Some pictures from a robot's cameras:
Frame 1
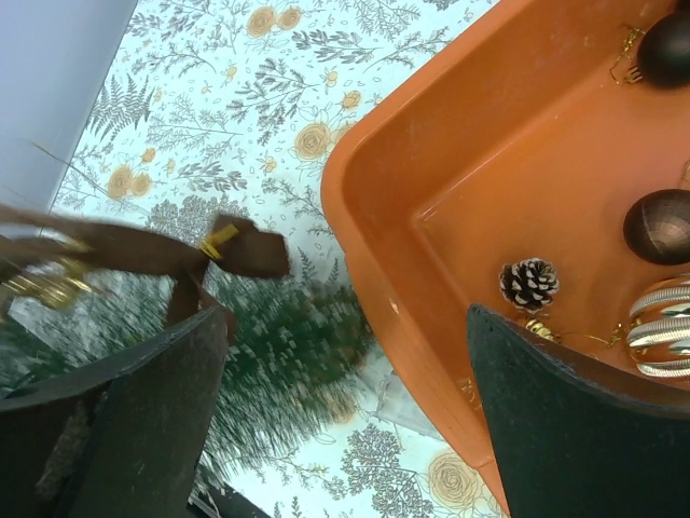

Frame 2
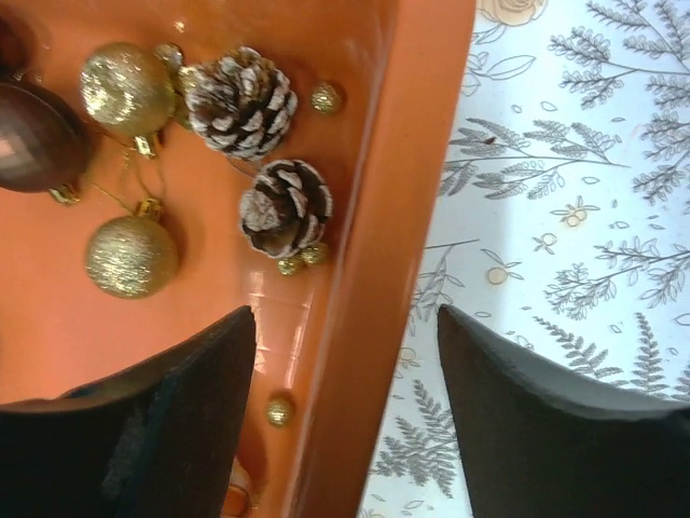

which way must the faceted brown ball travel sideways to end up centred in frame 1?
Left
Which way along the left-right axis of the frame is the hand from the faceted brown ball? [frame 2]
Right
